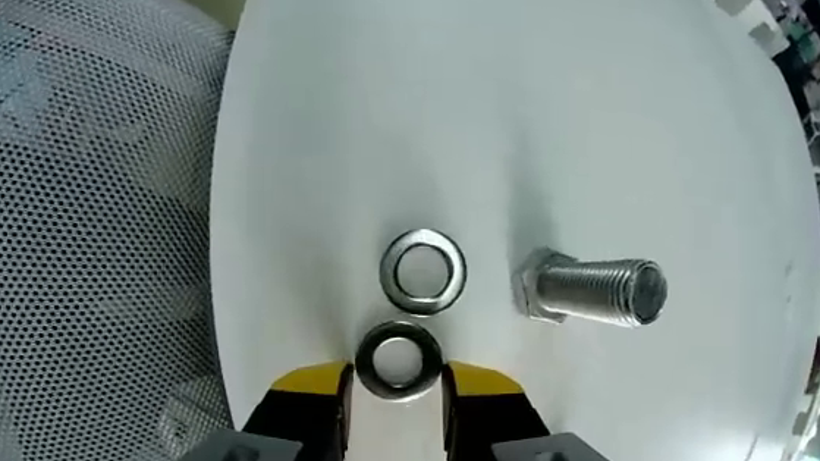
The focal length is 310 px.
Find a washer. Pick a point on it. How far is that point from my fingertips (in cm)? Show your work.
Where the fingertips would meet: at (411, 356), depth ≈ 12.8 cm
Washer: at (420, 306), depth ≈ 12.4 cm
Forward = object depth - fingertip depth = 12.4 - 12.8 = -0.4 cm
Right of the fingertips ≈ 0.3 cm
Down from the fingertips ≈ -2.4 cm
Total distance = √(forward² + right² + down²) = √((-0.4)² + 0.3² + (-2.4)²) = 2.5 cm
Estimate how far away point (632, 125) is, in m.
0.134
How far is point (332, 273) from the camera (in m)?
0.126
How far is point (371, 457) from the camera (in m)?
0.115
